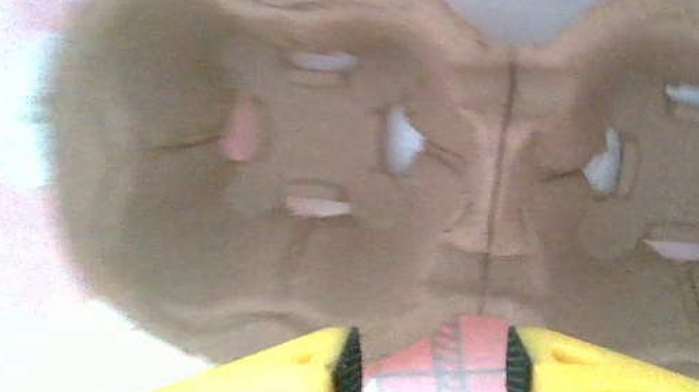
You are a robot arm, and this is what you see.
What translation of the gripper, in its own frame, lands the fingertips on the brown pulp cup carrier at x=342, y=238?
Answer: Left: 2.9 centimetres, then down: 3.2 centimetres, then forward: 8.0 centimetres.
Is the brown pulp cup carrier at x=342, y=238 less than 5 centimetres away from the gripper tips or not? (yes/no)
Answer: No.
